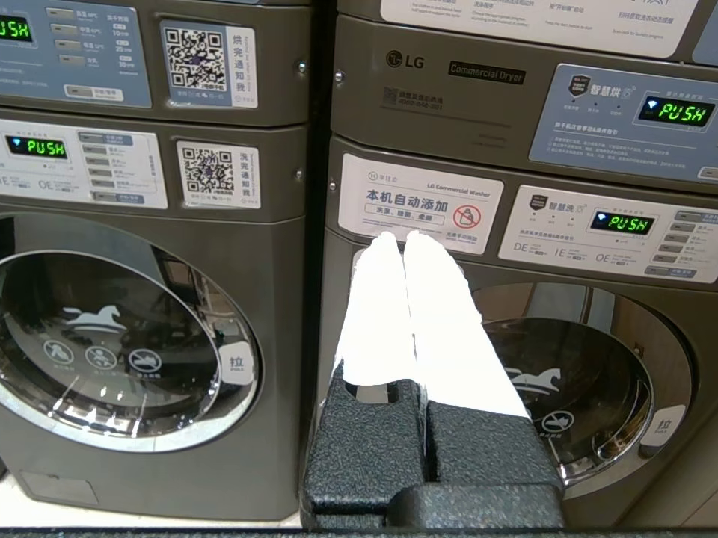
From where this photo was taken, how far away is the spot at pixel (x=687, y=52)? Measure in centimetres.
It's about 47.8cm away.
What's the distance from my viewpoint to the spot at pixel (x=541, y=391)? Measure in centimetres.
I'd say 81.6cm.
What is the depth separation between the spot at pixel (x=483, y=36) and the spot at pixel (x=615, y=311), the farther of the two? Measure in centimetres.
By about 20.7cm.
Report the depth value at the spot at pixel (x=298, y=172). Measure in centimetres.
Approximately 65.2cm.
Give the 3D distance separating the spot at pixel (x=298, y=172) and the spot at pixel (x=693, y=397). Measure in centimetres.
~74.8cm
